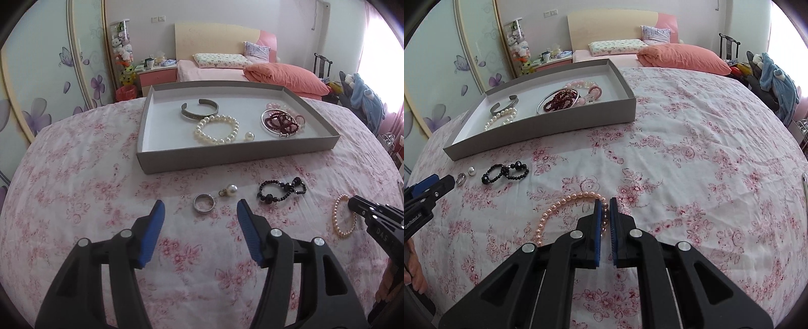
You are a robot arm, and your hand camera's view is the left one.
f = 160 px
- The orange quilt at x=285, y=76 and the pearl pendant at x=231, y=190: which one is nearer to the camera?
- the pearl pendant
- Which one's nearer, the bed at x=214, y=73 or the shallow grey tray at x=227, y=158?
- the shallow grey tray
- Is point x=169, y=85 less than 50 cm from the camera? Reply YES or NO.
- YES
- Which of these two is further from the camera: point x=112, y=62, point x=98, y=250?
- point x=112, y=62
